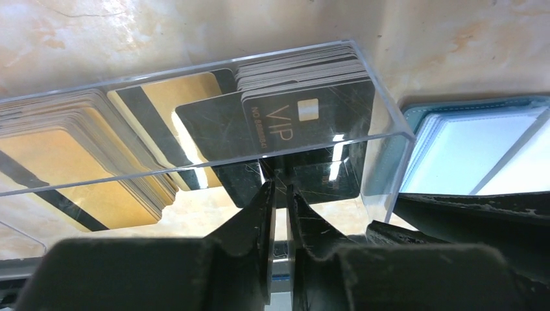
Give the depth of the spot at <311, 179> relative to the camera. Answer in centimetres. Roughly is fine. Answer: 15 cm
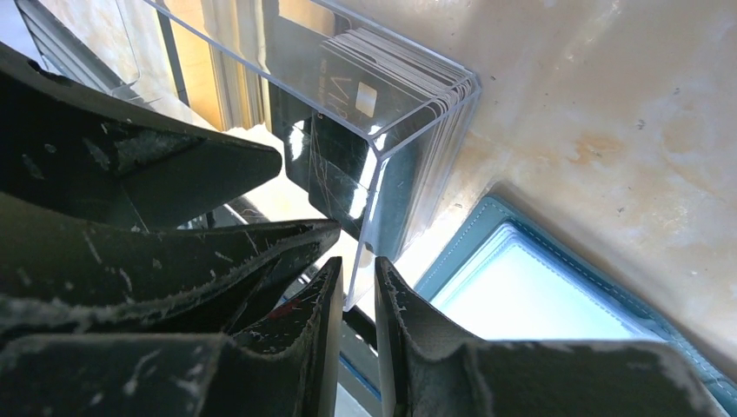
Give the depth of the spot at <448, 270> relative to the camera. Answer in centimetres. Roughly is fine. Answer: 19 cm
